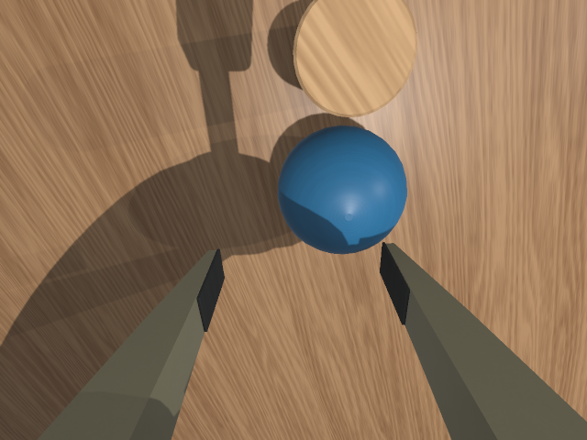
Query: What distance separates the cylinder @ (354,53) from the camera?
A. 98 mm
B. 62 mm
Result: A
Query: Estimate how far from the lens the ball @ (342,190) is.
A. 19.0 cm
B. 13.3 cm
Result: B
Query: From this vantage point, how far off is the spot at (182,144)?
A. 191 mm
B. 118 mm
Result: A
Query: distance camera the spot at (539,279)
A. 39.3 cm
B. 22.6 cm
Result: B
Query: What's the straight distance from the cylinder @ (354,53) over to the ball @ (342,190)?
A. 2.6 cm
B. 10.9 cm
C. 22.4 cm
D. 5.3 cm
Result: D
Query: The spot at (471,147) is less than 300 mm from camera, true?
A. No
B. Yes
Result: B
